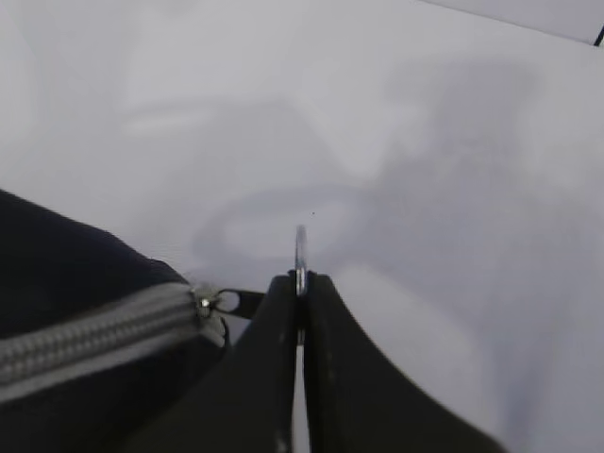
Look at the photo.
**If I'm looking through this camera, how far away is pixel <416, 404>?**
6.6 cm

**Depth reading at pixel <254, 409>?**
6.5 cm

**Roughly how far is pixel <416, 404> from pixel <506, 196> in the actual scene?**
24.4 cm

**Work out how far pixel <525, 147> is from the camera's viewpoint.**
29.7 cm

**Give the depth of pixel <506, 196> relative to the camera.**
28.2 cm

